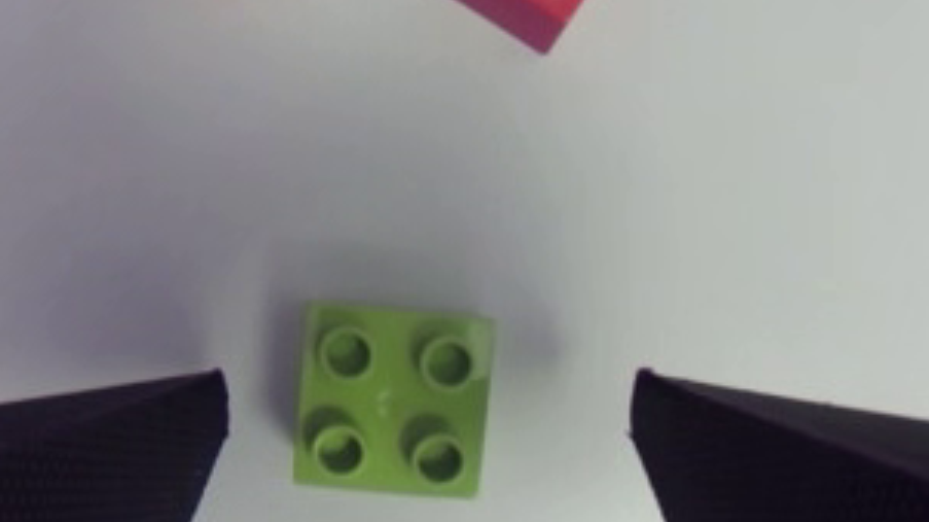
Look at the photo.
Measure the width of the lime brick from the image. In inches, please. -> approx. 1.2 inches
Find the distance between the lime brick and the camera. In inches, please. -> approx. 4.4 inches
